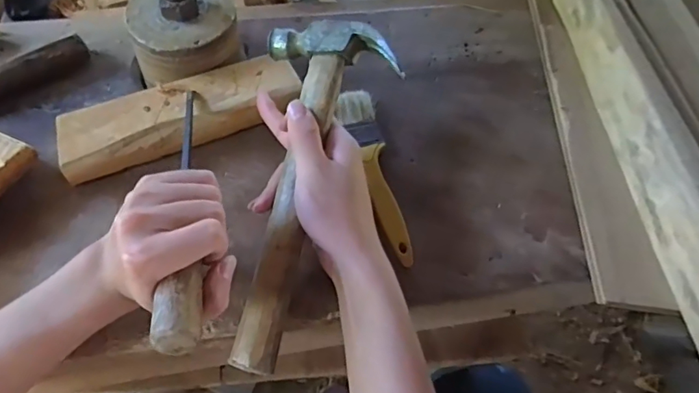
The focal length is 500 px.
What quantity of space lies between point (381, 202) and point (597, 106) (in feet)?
0.80

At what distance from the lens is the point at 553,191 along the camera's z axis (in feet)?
1.55

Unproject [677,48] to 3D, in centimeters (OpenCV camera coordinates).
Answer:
(33.0, -15.2, 53.7)

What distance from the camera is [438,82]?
0.53 m

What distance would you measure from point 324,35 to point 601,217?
27.5cm

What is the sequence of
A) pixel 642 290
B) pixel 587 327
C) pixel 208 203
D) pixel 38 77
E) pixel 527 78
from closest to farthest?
pixel 208 203
pixel 642 290
pixel 38 77
pixel 527 78
pixel 587 327

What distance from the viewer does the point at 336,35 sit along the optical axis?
1.326ft

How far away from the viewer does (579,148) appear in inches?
19.05

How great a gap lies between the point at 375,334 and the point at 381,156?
0.592ft

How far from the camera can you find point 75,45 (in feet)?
1.55

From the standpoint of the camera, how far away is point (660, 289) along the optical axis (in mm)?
424

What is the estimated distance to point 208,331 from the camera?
15.08 inches

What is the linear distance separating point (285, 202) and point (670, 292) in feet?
1.00

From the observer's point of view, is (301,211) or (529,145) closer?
(301,211)

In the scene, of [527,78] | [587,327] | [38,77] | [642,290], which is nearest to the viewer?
[642,290]

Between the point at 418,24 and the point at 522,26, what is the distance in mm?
119

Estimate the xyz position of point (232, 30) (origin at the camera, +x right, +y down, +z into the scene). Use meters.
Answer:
(-0.109, -0.154, 0.451)

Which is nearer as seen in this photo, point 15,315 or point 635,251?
point 15,315

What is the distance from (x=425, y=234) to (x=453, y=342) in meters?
0.12

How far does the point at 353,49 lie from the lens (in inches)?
16.16

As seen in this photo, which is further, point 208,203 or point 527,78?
point 527,78

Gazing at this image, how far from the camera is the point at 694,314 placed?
1.324 ft

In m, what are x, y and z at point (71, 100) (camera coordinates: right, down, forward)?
(-0.275, -0.095, 0.469)
